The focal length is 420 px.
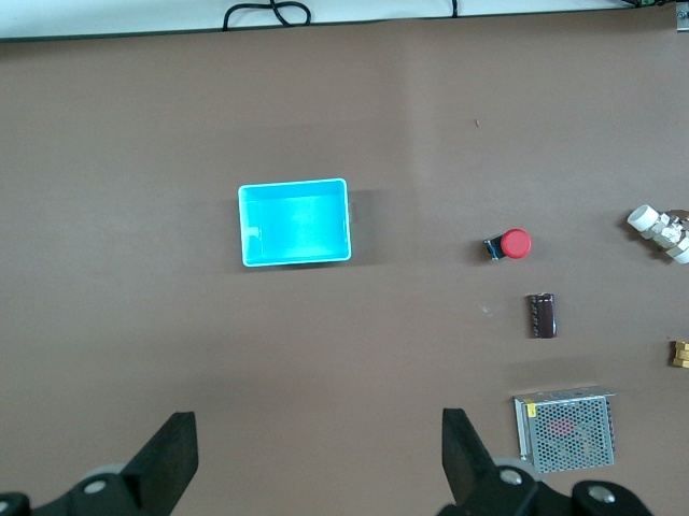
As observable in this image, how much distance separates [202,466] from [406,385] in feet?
1.081

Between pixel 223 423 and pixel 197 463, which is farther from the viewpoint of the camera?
pixel 223 423

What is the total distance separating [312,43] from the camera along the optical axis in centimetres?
61.8

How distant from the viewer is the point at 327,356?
0.618m

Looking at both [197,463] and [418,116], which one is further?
[418,116]

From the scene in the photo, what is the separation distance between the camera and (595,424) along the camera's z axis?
22.88 inches

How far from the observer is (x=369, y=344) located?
0.615 m

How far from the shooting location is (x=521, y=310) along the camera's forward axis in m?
0.608

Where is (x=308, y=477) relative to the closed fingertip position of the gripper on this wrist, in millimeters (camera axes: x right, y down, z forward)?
(-48, 259, 454)

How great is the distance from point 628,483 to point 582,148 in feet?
1.616

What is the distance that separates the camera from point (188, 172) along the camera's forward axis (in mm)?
624

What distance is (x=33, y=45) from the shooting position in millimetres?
632

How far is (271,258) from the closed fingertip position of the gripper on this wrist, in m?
0.468

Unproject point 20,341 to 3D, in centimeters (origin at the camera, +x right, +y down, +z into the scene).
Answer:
(-50.0, 12.0, 63.3)

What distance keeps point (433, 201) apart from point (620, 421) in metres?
0.423

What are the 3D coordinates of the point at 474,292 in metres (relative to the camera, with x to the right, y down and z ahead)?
(0.185, 0.044, 0.611)

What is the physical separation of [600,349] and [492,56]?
18.05 inches

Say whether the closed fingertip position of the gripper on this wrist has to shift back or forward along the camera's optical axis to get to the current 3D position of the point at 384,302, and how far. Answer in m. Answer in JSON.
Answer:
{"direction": "forward", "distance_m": 0.451}

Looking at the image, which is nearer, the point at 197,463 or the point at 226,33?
the point at 197,463

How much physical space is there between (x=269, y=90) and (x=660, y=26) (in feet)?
1.887

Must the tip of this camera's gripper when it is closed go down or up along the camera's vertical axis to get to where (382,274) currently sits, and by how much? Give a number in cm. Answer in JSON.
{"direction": "up", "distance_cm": 4.5}

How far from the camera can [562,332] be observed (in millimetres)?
606

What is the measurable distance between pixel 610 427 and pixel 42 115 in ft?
3.132

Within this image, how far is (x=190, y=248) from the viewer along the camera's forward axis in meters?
0.624

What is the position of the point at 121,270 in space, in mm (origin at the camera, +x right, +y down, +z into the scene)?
(-343, 12, 628)
